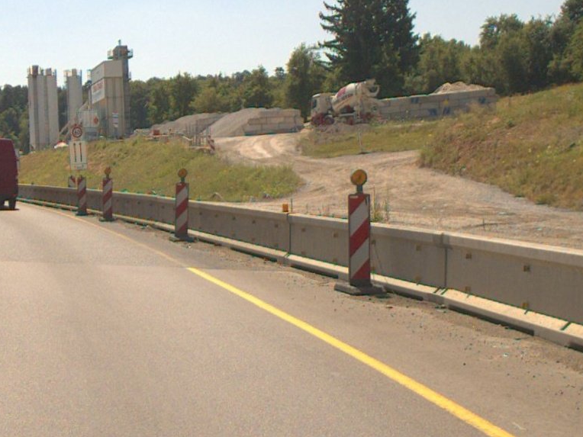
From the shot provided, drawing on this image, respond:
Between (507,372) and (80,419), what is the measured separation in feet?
11.6

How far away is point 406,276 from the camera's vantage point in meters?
15.5

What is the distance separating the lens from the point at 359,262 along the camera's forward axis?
52.0ft

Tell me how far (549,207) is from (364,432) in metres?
37.0

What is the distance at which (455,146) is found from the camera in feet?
193

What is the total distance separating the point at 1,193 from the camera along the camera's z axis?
45992 millimetres

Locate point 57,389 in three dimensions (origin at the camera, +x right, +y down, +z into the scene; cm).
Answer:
(-166, 117, 869)

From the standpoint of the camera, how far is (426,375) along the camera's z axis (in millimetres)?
9494

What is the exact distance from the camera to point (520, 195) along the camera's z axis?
48.4 metres

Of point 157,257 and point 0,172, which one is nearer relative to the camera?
point 157,257

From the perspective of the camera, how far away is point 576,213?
42.0 m

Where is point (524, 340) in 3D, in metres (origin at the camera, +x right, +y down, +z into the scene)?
(2.06, 1.04, 11.44)

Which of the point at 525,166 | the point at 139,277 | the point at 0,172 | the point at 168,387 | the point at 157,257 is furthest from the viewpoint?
the point at 525,166

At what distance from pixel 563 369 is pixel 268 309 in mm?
4670

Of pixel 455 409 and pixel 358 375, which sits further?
pixel 358 375

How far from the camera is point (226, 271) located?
61.8ft

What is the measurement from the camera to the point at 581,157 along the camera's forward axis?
48.2 meters

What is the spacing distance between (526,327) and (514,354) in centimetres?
173

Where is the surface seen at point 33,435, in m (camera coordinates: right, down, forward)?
(-1.51, 1.22, 7.18)

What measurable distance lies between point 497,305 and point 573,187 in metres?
34.0

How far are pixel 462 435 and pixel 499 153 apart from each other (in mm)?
48311

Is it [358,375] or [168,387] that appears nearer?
[168,387]

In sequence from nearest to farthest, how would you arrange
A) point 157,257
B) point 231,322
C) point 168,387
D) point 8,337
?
point 168,387 < point 8,337 < point 231,322 < point 157,257
